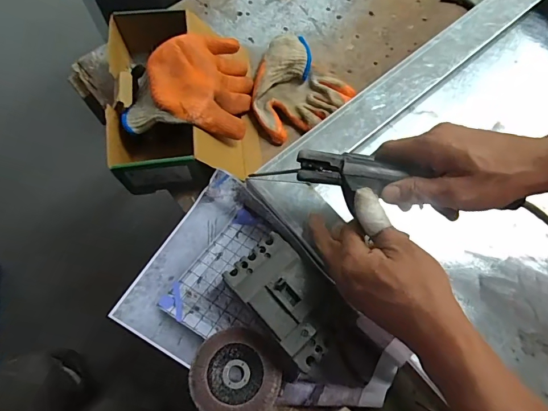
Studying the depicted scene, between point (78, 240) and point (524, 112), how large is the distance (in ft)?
4.058

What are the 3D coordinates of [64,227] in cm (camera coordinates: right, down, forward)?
(-66.4, 7.1, 125.0)

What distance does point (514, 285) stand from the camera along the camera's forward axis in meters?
0.471

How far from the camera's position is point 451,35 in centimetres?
52.9

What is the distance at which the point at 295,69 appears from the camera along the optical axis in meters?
0.560

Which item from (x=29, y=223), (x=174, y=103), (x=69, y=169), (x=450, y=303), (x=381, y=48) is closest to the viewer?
(x=450, y=303)

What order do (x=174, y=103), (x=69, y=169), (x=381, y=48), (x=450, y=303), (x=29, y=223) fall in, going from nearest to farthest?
(x=450, y=303)
(x=174, y=103)
(x=381, y=48)
(x=29, y=223)
(x=69, y=169)

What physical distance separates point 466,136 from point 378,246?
0.117 metres

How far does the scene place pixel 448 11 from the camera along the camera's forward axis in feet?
2.083

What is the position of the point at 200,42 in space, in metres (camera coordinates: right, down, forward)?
(-0.095, -0.210, 0.501)

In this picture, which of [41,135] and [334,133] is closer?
[334,133]

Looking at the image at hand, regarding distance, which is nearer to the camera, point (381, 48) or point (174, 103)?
point (174, 103)

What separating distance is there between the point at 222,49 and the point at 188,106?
0.120 m

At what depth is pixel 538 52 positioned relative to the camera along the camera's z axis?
591 mm

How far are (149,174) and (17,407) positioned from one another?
27.30 inches

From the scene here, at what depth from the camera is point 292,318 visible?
0.393m

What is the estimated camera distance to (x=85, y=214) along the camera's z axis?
1.300 metres

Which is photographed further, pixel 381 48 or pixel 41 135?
pixel 41 135

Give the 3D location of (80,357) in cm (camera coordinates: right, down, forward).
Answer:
(-51.5, 40.3, 105.9)

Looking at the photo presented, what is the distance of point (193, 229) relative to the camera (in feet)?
1.559

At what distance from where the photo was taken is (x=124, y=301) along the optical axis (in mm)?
427

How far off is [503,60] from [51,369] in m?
1.107

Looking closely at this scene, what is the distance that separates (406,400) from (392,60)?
0.473 m
